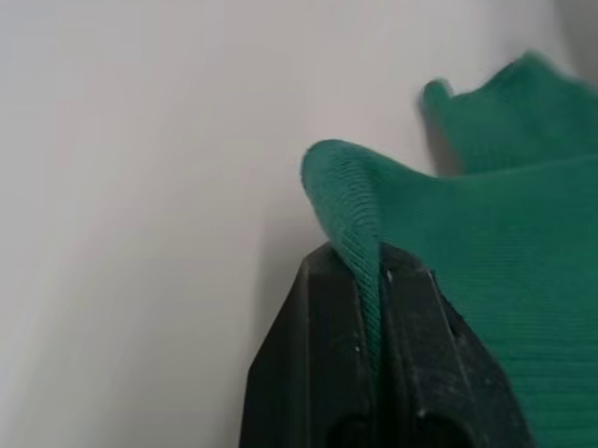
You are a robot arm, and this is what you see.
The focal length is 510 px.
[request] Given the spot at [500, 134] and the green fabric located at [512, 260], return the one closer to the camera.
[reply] The green fabric located at [512, 260] is closer.
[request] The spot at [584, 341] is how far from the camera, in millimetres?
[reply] I'd say 98 millimetres.
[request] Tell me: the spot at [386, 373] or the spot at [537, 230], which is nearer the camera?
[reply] The spot at [386, 373] is nearer the lens.
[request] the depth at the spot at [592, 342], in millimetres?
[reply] 98 millimetres or so.
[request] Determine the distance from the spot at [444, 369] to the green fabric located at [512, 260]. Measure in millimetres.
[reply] ~59 millimetres
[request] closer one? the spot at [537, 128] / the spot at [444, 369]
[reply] The spot at [444, 369] is closer to the camera.
